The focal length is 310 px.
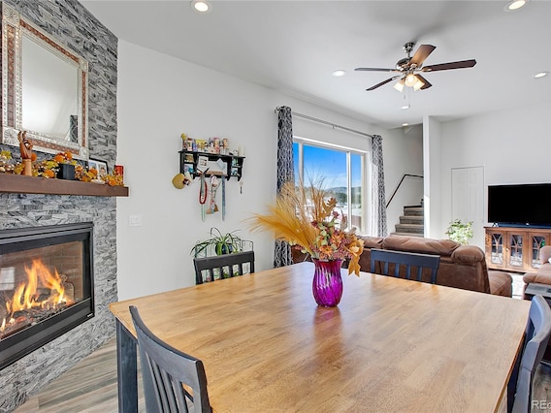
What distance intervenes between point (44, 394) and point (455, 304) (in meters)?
2.57

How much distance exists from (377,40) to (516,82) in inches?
101

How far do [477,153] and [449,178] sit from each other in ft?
2.22

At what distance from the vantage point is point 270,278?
6.56 ft

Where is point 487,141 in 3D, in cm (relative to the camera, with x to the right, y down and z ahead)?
(403, -124, 581)

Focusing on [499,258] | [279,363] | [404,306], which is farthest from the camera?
[499,258]

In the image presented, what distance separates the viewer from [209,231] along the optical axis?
12.3 feet

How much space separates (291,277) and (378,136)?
16.6ft

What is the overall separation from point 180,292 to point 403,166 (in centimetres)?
679

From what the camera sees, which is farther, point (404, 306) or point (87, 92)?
point (87, 92)

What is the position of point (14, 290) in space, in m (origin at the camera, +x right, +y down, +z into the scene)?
(-1.71, 0.55, 2.09)

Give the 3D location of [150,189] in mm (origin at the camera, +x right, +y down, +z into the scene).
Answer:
(-1285, -176, 3266)

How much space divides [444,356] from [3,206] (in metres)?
2.44

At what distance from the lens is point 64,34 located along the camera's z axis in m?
2.44

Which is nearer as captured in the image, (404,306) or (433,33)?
(404,306)

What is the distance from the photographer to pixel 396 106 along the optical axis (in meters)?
5.18

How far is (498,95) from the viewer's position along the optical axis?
15.4ft

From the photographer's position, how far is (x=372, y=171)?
6273mm

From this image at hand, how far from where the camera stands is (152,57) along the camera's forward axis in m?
3.28

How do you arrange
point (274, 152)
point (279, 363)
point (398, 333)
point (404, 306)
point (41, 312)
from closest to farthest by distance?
point (279, 363) < point (398, 333) < point (404, 306) < point (41, 312) < point (274, 152)

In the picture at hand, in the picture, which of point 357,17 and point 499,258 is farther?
point 499,258

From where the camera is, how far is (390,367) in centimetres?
92

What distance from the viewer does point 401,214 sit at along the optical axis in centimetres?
718
